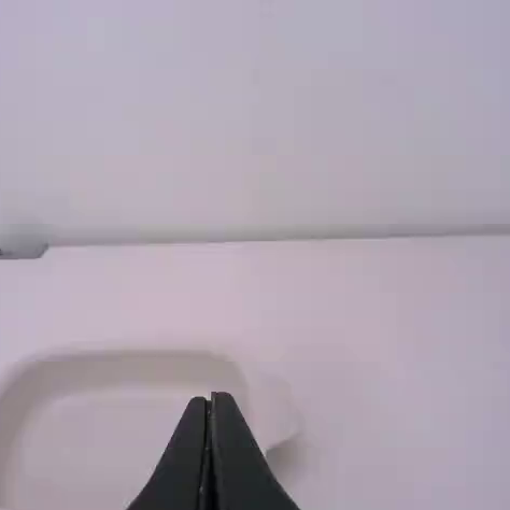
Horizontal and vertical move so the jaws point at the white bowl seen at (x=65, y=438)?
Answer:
10.8 cm to the left / 18.0 cm down.
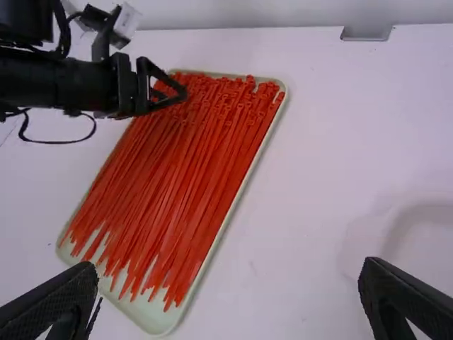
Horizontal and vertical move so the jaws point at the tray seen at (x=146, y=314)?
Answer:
9.9 cm to the left / 22.6 cm down.
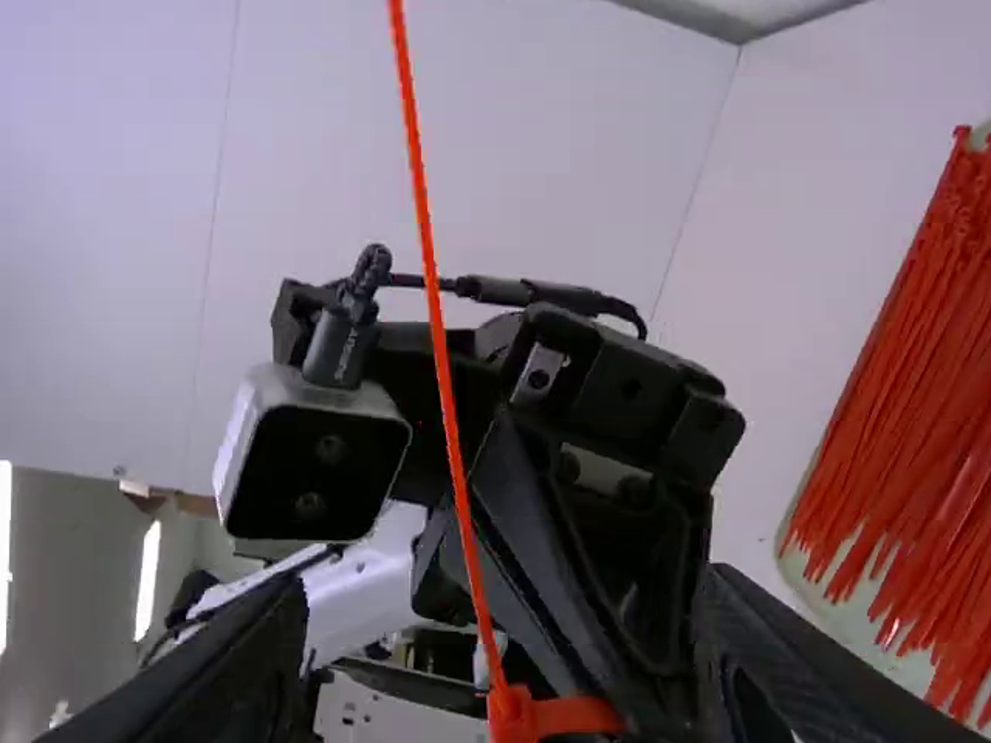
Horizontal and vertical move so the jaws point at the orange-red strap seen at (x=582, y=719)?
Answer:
1.6 cm to the right / 3.8 cm down.
